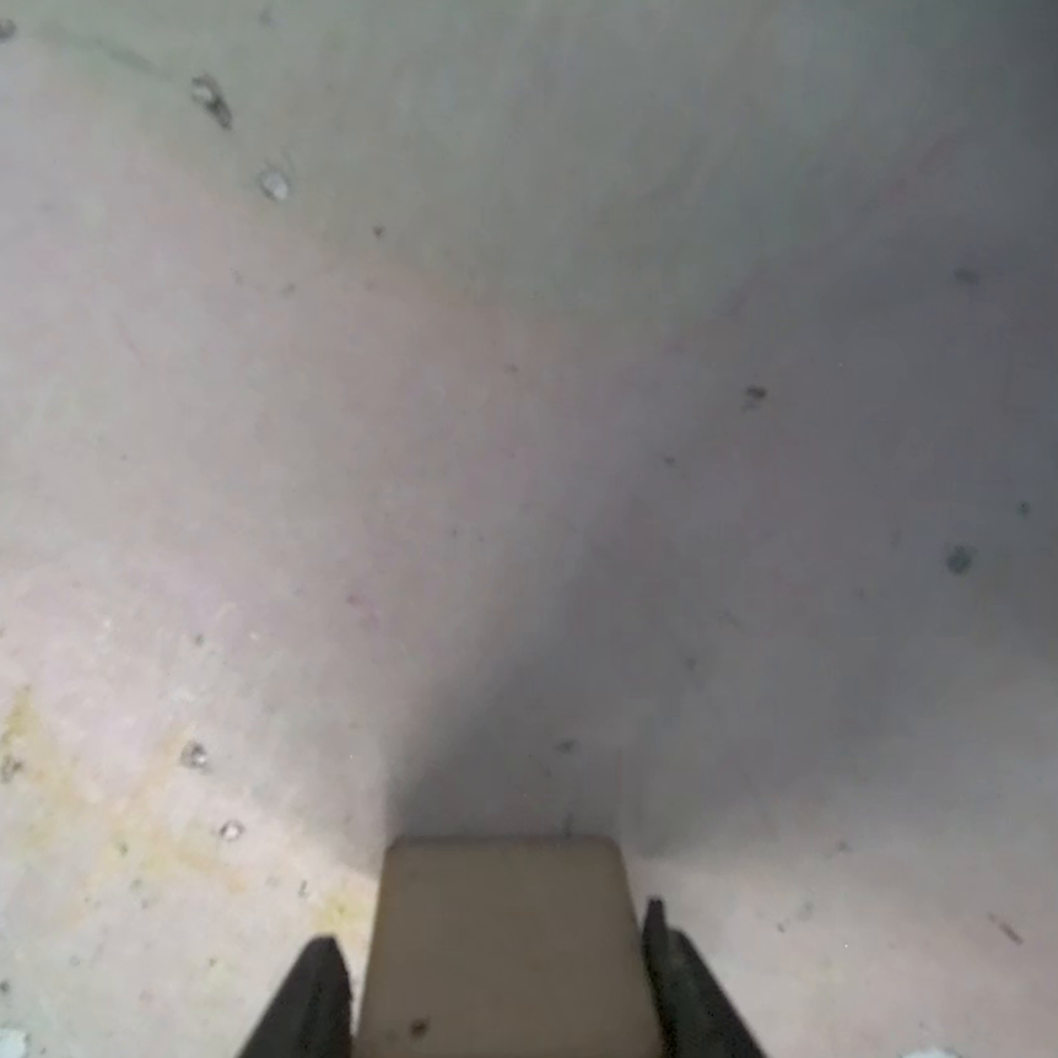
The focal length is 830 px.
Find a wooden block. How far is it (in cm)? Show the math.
Location: (509, 1035)
Edge pixels: (360, 1023), (657, 1023)
Span in the image = 657 - 360 = 297 px
Real span ≈ 2.8 cm
Depth = focal length · real span / span in the image = 830 · 2.8 / 297 = 7.8 cm
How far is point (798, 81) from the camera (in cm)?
8.1
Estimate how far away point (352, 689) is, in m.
0.10
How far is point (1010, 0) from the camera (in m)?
0.08
